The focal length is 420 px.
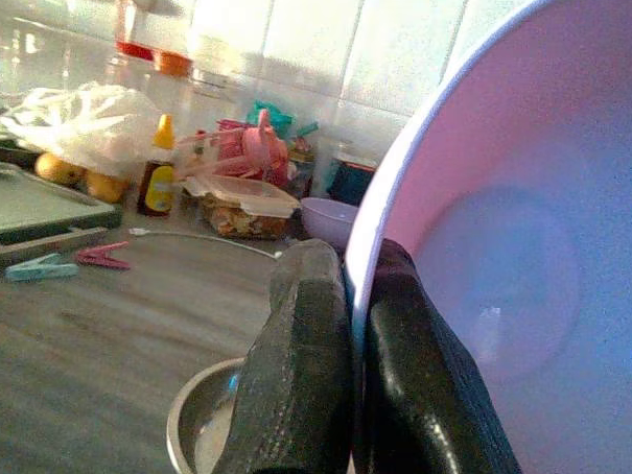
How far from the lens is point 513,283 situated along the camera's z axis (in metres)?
0.13

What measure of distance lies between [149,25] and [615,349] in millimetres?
1013

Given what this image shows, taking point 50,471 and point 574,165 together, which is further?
point 50,471

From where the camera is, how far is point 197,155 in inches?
27.48

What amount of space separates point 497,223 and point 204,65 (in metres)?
0.88

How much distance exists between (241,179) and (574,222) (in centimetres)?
60.9

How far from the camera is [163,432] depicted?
9.68 inches

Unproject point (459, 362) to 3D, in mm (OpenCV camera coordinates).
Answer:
(21, 18, 61)

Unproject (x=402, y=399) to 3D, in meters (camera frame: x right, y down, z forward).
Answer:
(0.012, 0.022, 0.057)

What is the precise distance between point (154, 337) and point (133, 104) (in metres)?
0.41

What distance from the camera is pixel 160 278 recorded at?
1.421ft

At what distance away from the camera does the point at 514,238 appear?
0.13 meters

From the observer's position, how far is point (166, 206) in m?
0.62

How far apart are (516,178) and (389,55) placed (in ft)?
2.33

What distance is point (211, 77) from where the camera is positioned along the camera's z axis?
31.24 inches

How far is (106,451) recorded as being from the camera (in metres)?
0.23

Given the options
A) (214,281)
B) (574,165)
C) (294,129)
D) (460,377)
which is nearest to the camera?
(460,377)

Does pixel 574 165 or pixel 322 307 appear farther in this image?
pixel 574 165

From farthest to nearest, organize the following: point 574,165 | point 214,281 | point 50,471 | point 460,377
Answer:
1. point 214,281
2. point 50,471
3. point 574,165
4. point 460,377

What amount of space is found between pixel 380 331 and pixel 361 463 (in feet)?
0.07

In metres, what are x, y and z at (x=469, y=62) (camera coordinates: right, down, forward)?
(0.025, -0.028, 0.069)

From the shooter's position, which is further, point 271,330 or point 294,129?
point 294,129

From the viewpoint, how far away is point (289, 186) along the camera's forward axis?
0.79 metres
